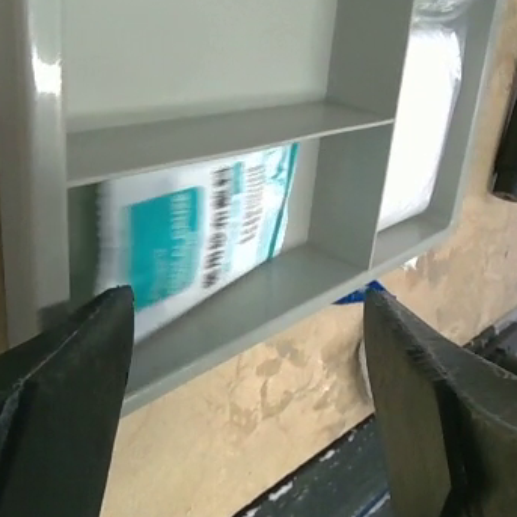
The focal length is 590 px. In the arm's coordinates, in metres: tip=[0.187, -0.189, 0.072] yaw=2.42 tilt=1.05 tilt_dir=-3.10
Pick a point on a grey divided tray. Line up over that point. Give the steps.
Grey divided tray: at (198, 5)
Spot straight below the gripper: (144, 269)
Offset right in the image ≈ 0.029 m
Offset up in the image ≈ 0.078 m
Image right, in the arm's axes = (cos(yaw), sin(yaw)) = (cos(2.42), sin(2.42)) = (-0.751, 0.661)
Image up, in the arm's axes = (-sin(yaw), cos(yaw)) = (-0.661, -0.751)
Move = offset right × image right + offset up × image up = 0.029 × (-0.751, 0.661) + 0.078 × (-0.661, -0.751) = (-0.073, -0.039) m
New position = tip + move = (0.187, -0.189) + (-0.073, -0.039) = (0.114, -0.228) m
Length of the move = √((-0.073)² + (-0.039)²) = 0.083 m
Already lined up (within 0.02 m)? 0.083 ≥ 0.02, so no
